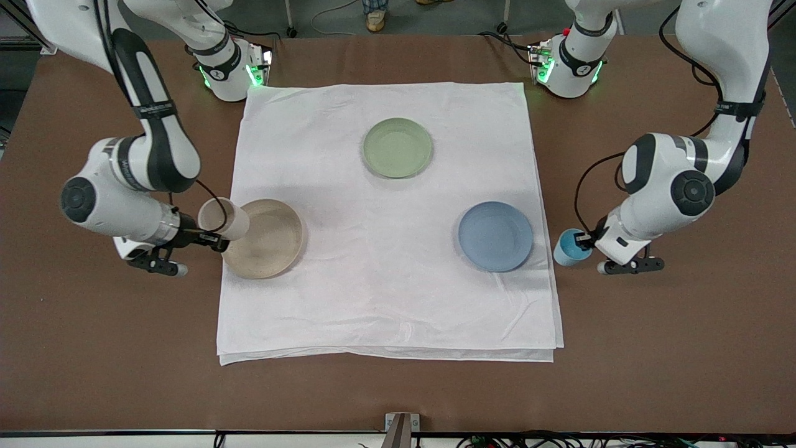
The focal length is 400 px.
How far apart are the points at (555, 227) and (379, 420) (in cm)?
68.8
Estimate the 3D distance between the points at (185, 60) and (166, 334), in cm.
90.0
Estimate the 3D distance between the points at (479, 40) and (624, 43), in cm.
48.8
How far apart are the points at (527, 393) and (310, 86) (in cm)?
108.8
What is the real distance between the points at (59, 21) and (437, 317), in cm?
91.6
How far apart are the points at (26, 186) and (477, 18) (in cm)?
233.0
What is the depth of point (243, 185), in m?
1.180
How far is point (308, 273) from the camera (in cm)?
108.4
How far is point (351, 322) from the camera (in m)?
1.029
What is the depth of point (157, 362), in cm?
102.2
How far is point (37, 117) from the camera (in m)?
1.287
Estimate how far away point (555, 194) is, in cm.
115.7
